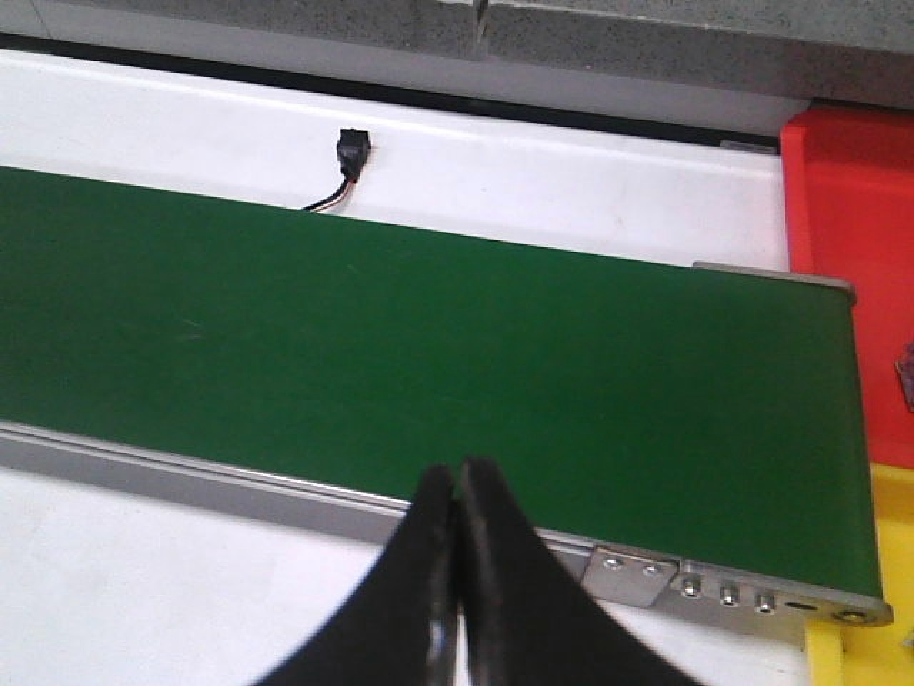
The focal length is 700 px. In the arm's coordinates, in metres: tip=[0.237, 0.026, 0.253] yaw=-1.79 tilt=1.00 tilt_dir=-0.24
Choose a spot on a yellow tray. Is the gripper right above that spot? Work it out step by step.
Yellow tray: at (846, 656)
Spot straight below the gripper: below the image
Gap right in the image ≈ 0.173 m
Gap up in the image ≈ 0.025 m
Image right, in the arm's axes = (cos(yaw), sin(yaw)) = (cos(-1.79), sin(-1.79)) = (-0.217, -0.976)
Image up, in the arm's axes = (-sin(yaw), cos(yaw)) = (0.976, -0.217)
Move = gap right * image right + gap up * image up = 0.173 * (-0.217, -0.976) + 0.025 * (0.976, -0.217) = (-0.013, -0.174) m
New position = tip + move = (0.237, 0.026) + (-0.013, -0.174) = (0.224, -0.148) m
Distance to move = sqrt((-0.013)^2 + (-0.174)^2) = 0.174 m
Lined up (within 0.02 m)? 0.174 >= 0.02, so no
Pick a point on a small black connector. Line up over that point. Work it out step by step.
Small black connector: at (353, 146)
Spot straight below the gripper: below the image
Gap right in the image ≈ -0.070 m
Gap up in the image ≈ 0.354 m
Image right, in the arm's axes = (cos(yaw), sin(yaw)) = (cos(-1.79), sin(-1.79)) = (-0.217, -0.976)
Image up, in the arm's axes = (-sin(yaw), cos(yaw)) = (0.976, -0.217)
Move = gap right * image right + gap up * image up = -0.070 * (-0.217, -0.976) + 0.354 * (0.976, -0.217) = (0.361, -0.008) m
New position = tip + move = (0.237, 0.026) + (0.361, -0.008) = (0.598, 0.018) m
Distance to move = sqrt(0.361^2 + (-0.008)^2) = 0.361 m
Lined up before moving (within 0.02 m)? 0.361 >= 0.02, so no
